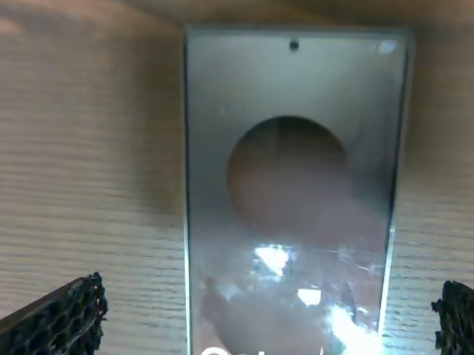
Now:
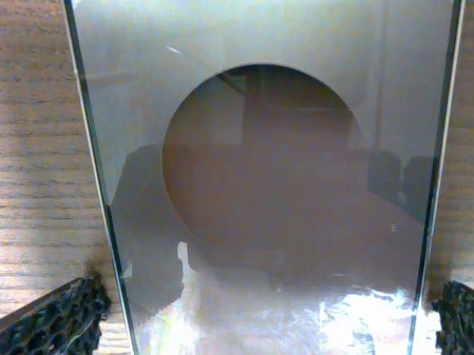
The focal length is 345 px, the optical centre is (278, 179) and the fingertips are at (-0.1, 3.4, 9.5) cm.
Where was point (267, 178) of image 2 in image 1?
[288, 187]
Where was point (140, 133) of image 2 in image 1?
[216, 152]
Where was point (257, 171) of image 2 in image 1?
[282, 182]
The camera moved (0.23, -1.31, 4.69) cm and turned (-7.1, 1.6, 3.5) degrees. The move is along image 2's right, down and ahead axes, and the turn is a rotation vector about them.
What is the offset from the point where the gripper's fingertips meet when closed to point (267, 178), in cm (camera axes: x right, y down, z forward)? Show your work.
Match in image 1: (288, 187)
Lens distortion: small
Corrected for the turn = (288, 187) rotated by (7.1, -1.6, -3.5) degrees = (278, 144)
Parallax in y = 144 − 178 = -34 px
Pixels from centre = 144 − 179 = -35 px
Depth = (focal length × move down − pixels from centre × move ahead) / parallax = (345 × (-1.31) − (-35) × 4.69) / (-34) = (-451.95 − (-164.15)) / (-34) = -287.8 / (-34) = 8.5 cm
Right of the camera = (x − centre x) × depth / focal length = (267 − 278) × 8.5 / 345 = -0.3 cm
Down from the camera = (y − centre y) × depth / focal length = (178 − 179) × 8.5 / 345 = 0.0 cm
Offset = (right, down, depth) − fingertips = (-0.3, 0.0, 8.5) − (-0.1, 3.4, 9.5) = (-0.2, -3.4, -1.0) cm
Would the fingertips close on that exact spot? no
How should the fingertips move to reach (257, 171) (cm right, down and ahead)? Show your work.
Match in image 1: (282, 182)
Lens distortion: small
Corrected for the turn = (282, 182) rotated by (7.1, -1.6, -3.5) degrees = (271, 139)
Parallax in y = 139 − 171 = -32 px
Pixels from centre = 139 − 179 = -40 px
Depth = (focal length × move down − pixels from centre × move ahead) / parallax = (345 × (-1.31) − (-40) × 4.69) / (-32) = (-451.95 − (-187.6)) / (-32) = -264.35 / (-32) = 8.3 cm
Right of the camera = (x − centre x) × depth / focal length = (257 − 278) × 8.3 / 345 = -0.5 cm
Down from the camera = (y − centre y) × depth / focal length = (171 − 179) × 8.3 / 345 = -0.2 cm
Offset = (right, down, depth) − fingertips = (-0.5, -0.2, 8.3) − (-0.1, 3.4, 9.5) = (-0.4, -3.6, -1.2) cm
Would the fingertips close on that exact spot? no
